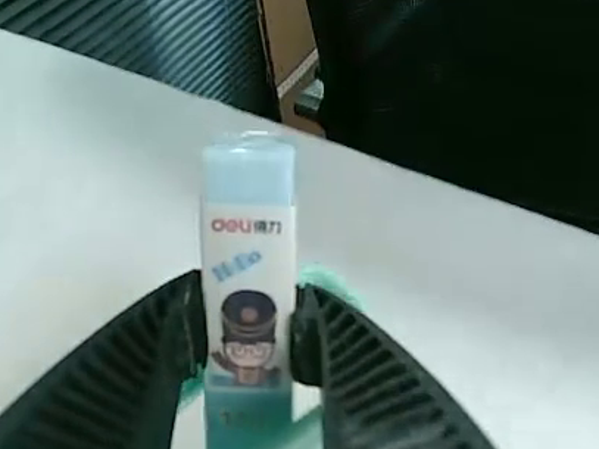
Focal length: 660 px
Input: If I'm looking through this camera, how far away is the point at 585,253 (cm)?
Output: approximately 39.6 cm
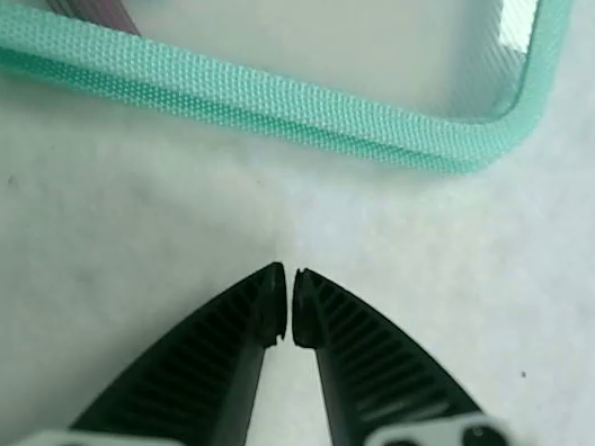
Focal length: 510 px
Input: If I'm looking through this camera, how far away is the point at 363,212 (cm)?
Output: approximately 14.2 cm
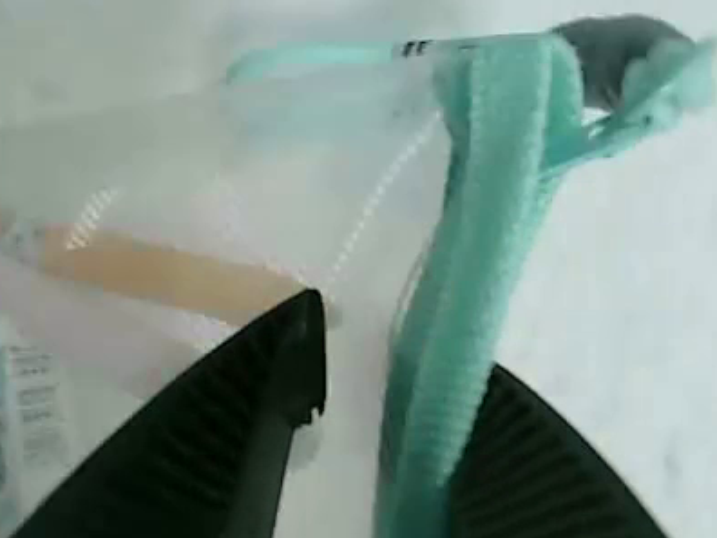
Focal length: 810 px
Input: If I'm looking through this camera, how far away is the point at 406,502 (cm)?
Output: approximately 8.8 cm
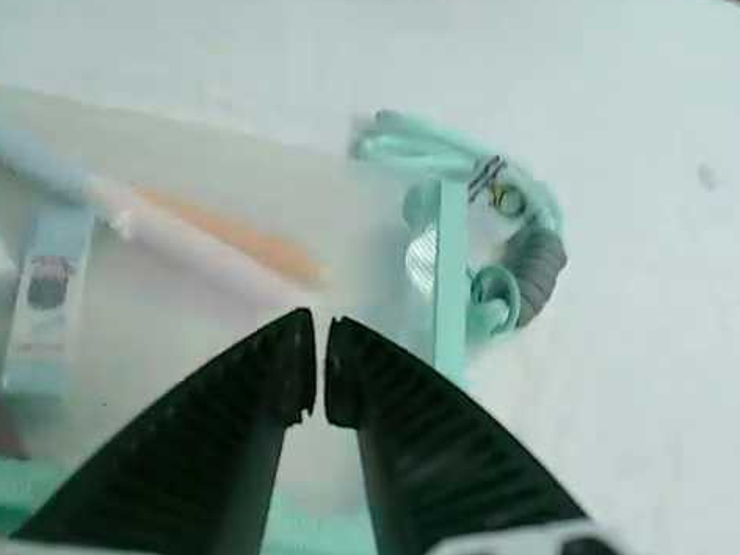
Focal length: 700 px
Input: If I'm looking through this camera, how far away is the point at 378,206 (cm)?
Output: approximately 27.9 cm
